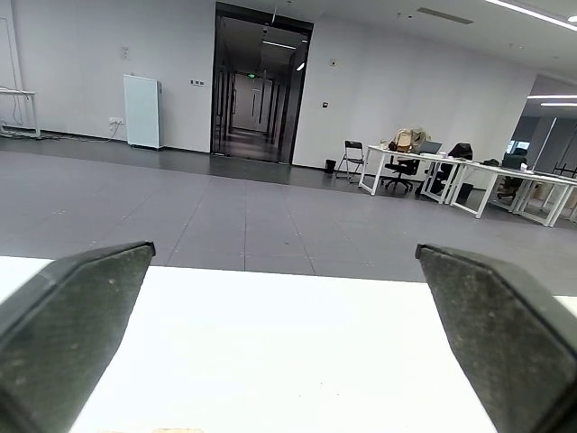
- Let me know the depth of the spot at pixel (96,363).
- It's roughly 2.7 in from the lens.
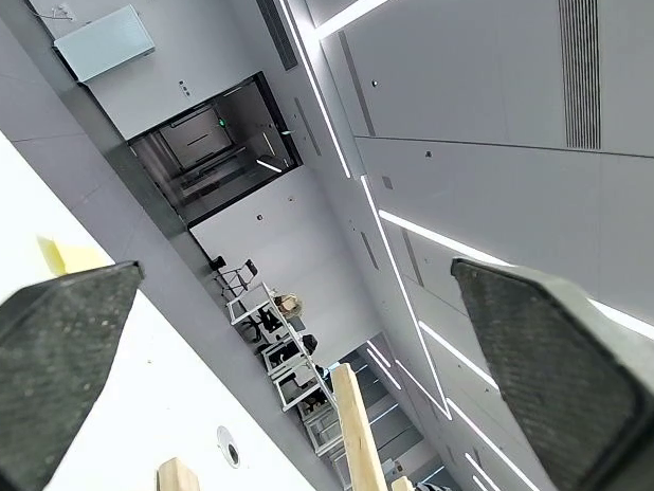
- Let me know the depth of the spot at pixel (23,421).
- It's roughly 2.2 in from the lens.
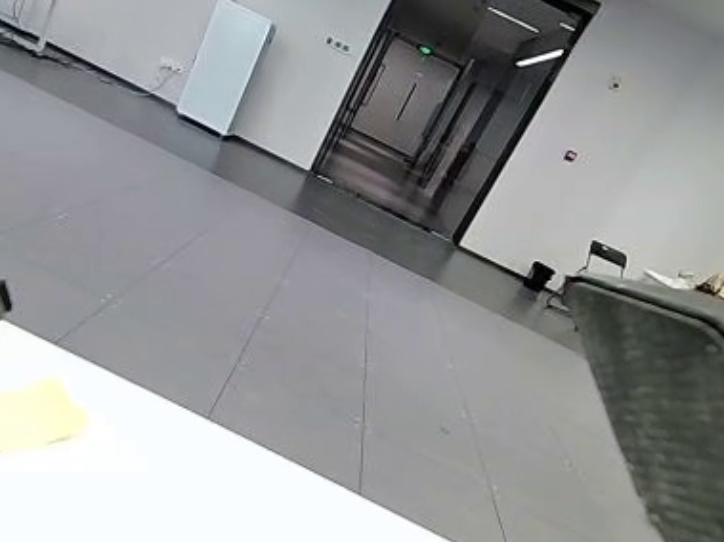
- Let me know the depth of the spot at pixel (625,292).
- It's roughly 3.4 in from the lens.
